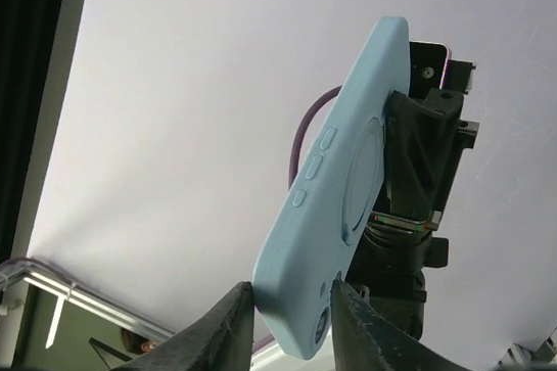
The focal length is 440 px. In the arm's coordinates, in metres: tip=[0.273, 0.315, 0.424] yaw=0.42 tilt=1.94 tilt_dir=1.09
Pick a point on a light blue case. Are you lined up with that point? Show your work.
Light blue case: pixel (310, 247)
Spot straight below the gripper: (297, 291)
Offset right in the image ≈ 0.016 m
Offset up in the image ≈ -0.002 m
Image right, in the arm's axes = (cos(yaw), sin(yaw)) = (cos(0.42), sin(0.42)) = (0.913, 0.408)
Image up, in the arm's axes = (-sin(yaw), cos(yaw)) = (-0.408, 0.913)
Move = offset right * image right + offset up * image up = 0.016 * (0.913, 0.408) + (-0.002) * (-0.408, 0.913) = (0.015, 0.005) m
Goal = tip + move = (0.273, 0.315) + (0.015, 0.005) = (0.288, 0.320) m
Length of the move = sqrt(0.015^2 + 0.005^2) = 0.016 m
Lined up (within 0.02 m)? 0.016 < 0.02, so yes
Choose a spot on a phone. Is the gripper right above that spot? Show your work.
Phone: pixel (429, 53)
Spot straight below the gripper: (297, 291)
Offset right in the image ≈ 0.189 m
Offset up in the image ≈ 0.159 m
Image right, in the arm's axes = (cos(yaw), sin(yaw)) = (cos(0.42), sin(0.42)) = (0.913, 0.408)
Image up, in the arm's axes = (-sin(yaw), cos(yaw)) = (-0.408, 0.913)
Move = offset right * image right + offset up * image up = 0.189 * (0.913, 0.408) + 0.159 * (-0.408, 0.913) = (0.108, 0.222) m
Goal = tip + move = (0.273, 0.315) + (0.108, 0.222) = (0.381, 0.537) m
Length of the move = sqrt(0.108^2 + 0.222^2) = 0.247 m
Lined up (within 0.02 m)? 0.247 >= 0.02, so no
